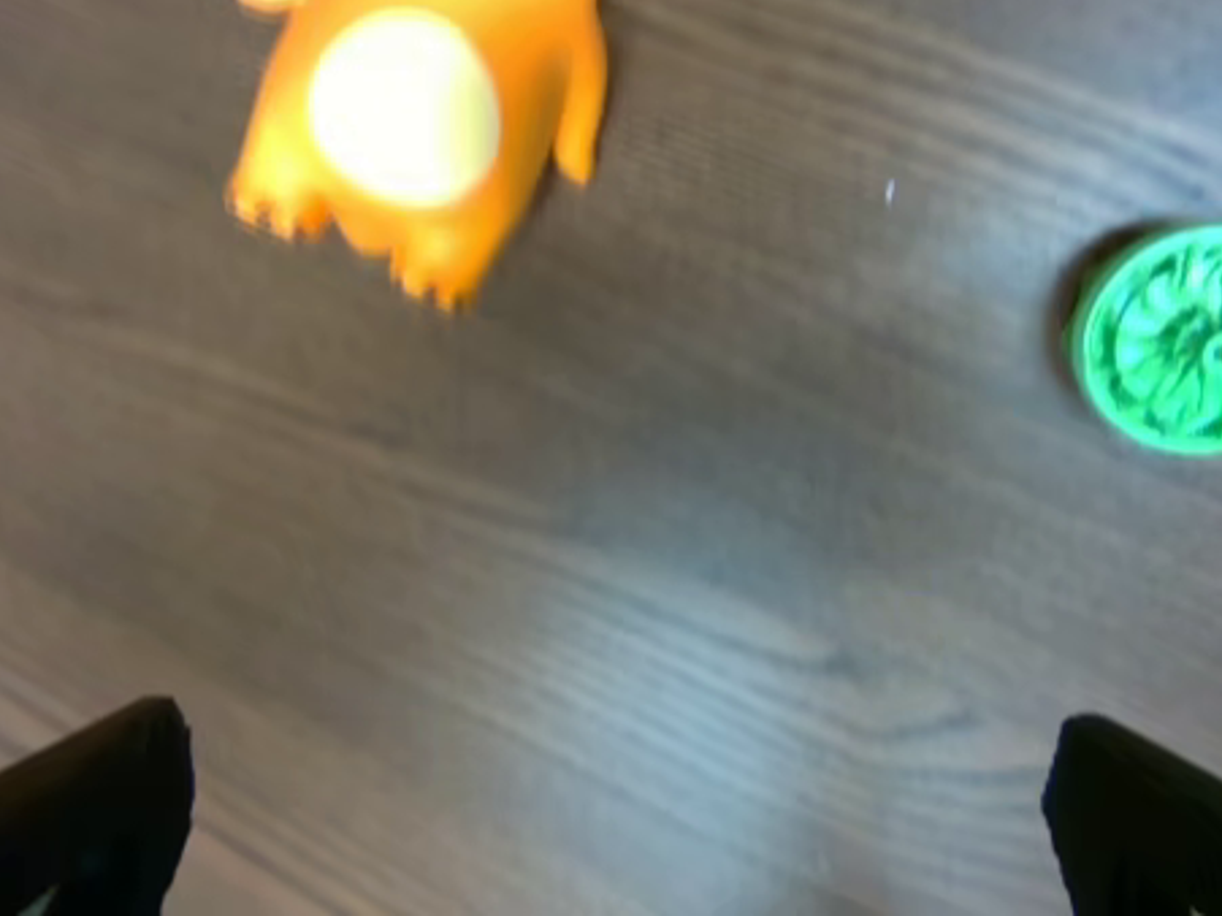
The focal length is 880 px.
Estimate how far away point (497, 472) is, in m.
0.274
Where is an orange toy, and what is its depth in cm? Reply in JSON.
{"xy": [434, 85], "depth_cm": 17.9}
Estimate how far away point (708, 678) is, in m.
0.272
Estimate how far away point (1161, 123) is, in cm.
20.4
